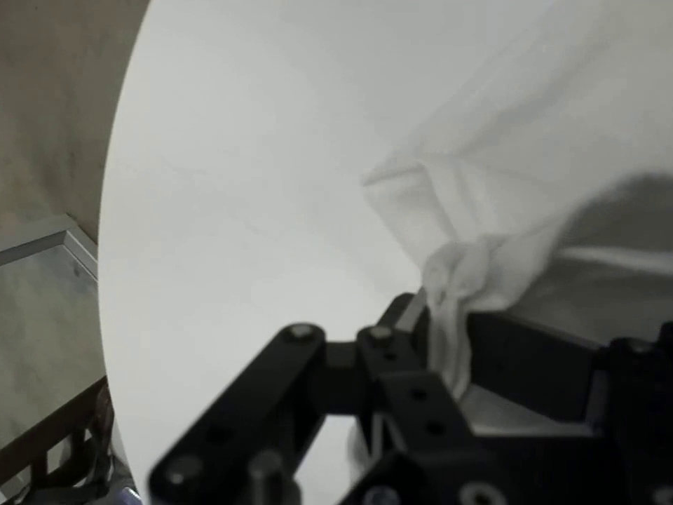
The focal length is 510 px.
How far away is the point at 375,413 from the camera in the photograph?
109 mm

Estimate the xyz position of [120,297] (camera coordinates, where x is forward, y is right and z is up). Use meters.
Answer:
(0.389, -0.163, -0.034)

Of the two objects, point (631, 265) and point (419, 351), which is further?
point (631, 265)

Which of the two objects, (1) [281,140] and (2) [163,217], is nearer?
(1) [281,140]

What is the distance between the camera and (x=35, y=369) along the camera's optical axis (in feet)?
7.204

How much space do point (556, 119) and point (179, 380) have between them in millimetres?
312

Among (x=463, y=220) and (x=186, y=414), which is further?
(x=186, y=414)

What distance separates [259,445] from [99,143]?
154.9cm

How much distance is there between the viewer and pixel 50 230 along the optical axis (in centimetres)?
156.3

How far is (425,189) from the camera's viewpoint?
0.755 feet

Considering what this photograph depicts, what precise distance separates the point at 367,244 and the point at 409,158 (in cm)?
5.1

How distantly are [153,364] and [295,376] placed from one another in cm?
32.2

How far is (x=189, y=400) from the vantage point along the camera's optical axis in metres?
0.386

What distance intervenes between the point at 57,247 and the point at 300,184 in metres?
1.676

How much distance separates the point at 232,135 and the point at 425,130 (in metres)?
0.112

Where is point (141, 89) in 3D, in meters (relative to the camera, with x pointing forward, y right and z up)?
(0.307, -0.116, 0.097)

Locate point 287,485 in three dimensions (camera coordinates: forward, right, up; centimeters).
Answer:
(9.3, -0.9, -4.2)

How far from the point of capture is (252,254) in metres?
0.305

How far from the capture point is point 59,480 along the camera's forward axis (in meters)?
0.755

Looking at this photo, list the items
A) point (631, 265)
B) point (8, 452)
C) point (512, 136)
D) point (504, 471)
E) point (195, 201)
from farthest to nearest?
point (8, 452) > point (195, 201) > point (512, 136) > point (631, 265) > point (504, 471)

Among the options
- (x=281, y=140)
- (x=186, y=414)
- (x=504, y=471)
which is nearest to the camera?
(x=504, y=471)

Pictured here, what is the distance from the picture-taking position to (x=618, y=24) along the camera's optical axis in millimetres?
180

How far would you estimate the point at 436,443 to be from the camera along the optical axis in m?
0.084
